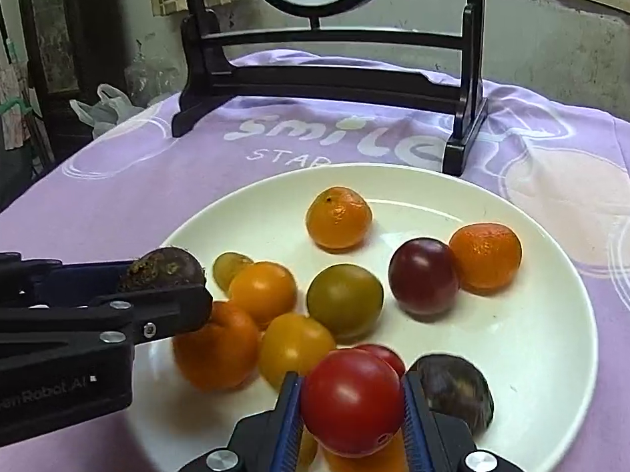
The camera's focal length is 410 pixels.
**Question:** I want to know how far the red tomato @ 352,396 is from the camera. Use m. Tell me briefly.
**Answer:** Along the camera's viewing axis, the red tomato @ 352,396 is 0.102 m out.

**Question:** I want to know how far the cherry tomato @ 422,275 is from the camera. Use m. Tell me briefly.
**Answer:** Along the camera's viewing axis, the cherry tomato @ 422,275 is 0.208 m out.

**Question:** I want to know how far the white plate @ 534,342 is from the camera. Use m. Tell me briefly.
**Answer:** Along the camera's viewing axis, the white plate @ 534,342 is 0.207 m out.

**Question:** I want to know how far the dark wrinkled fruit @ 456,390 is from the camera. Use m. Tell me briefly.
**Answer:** Along the camera's viewing axis, the dark wrinkled fruit @ 456,390 is 0.162 m out.

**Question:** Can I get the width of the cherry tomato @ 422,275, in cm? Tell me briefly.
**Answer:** The real-world width of the cherry tomato @ 422,275 is close to 3.5 cm.

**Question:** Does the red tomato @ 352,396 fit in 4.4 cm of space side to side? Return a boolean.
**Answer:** true

